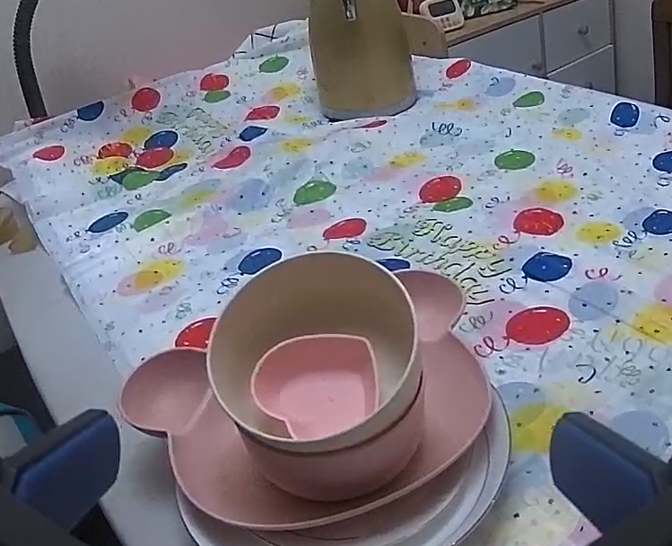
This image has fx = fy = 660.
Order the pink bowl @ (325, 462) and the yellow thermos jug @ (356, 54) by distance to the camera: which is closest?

the pink bowl

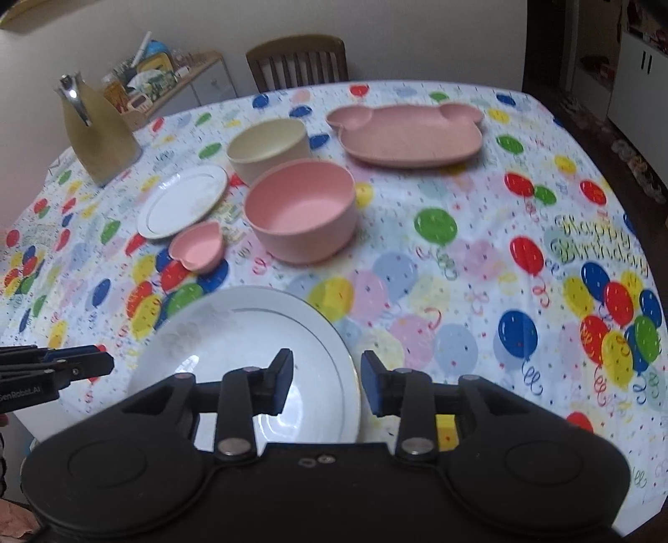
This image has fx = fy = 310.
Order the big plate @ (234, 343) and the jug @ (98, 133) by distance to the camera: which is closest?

the big plate

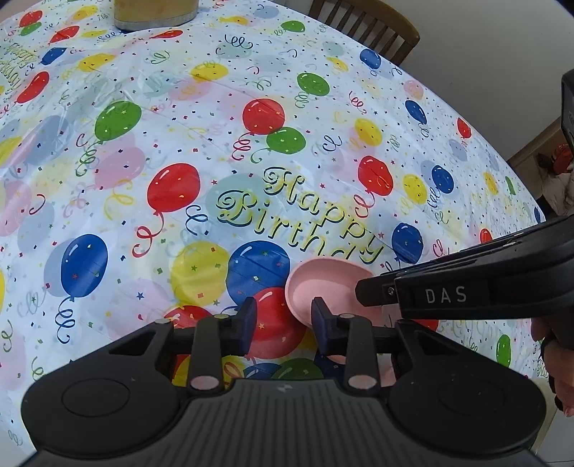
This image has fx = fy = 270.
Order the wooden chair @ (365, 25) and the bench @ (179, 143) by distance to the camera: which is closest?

the bench

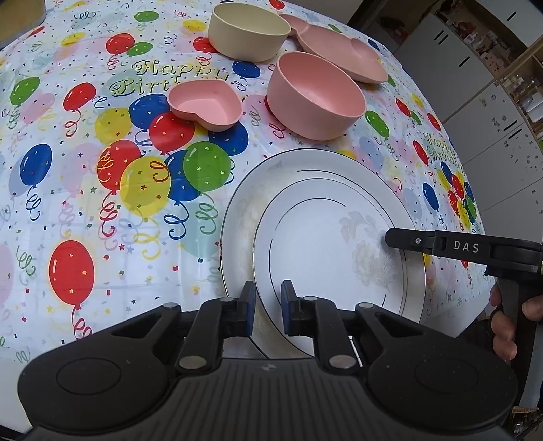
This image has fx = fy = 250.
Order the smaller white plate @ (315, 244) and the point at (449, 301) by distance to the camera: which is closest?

the smaller white plate @ (315, 244)

